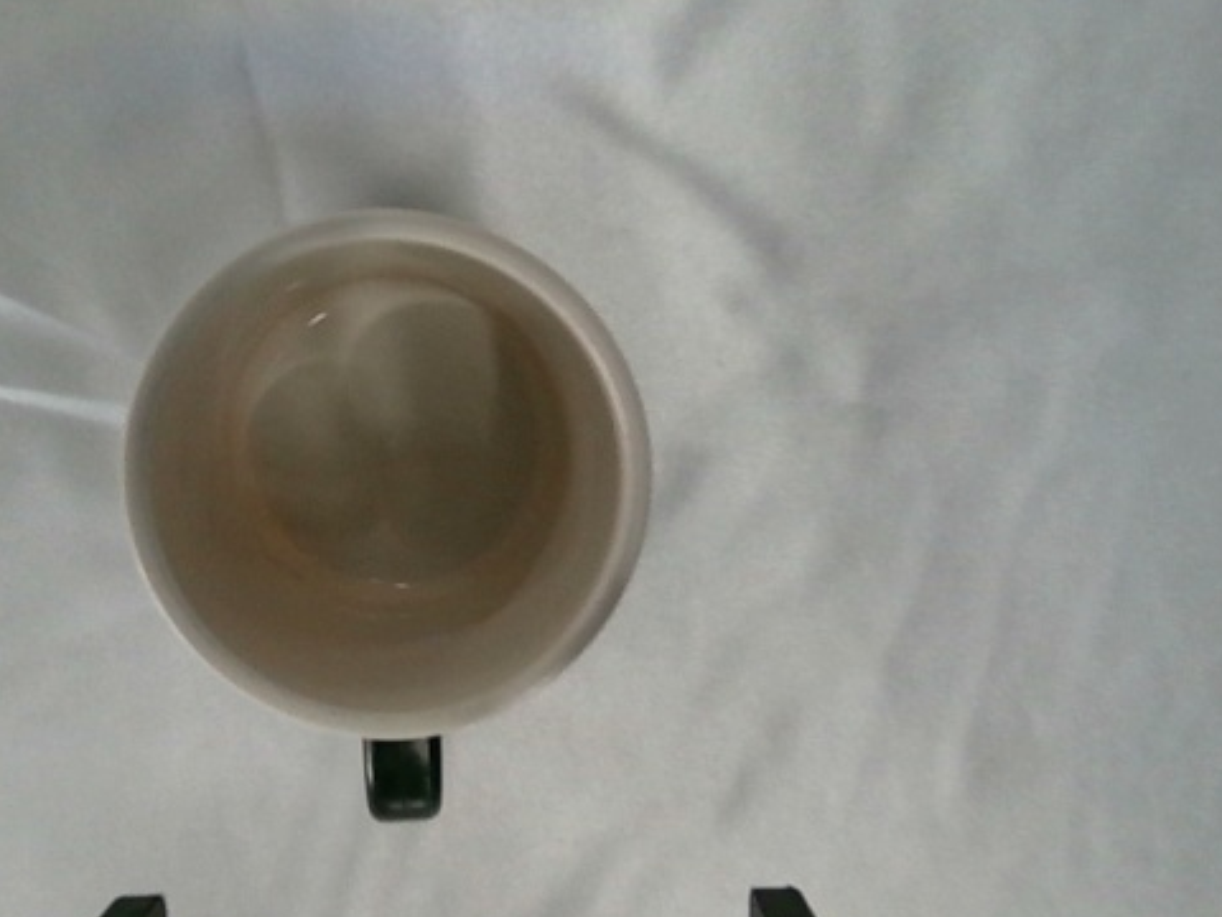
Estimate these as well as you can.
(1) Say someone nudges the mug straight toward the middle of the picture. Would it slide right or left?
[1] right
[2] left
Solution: [1]
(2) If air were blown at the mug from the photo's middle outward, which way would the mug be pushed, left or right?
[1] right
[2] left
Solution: [2]
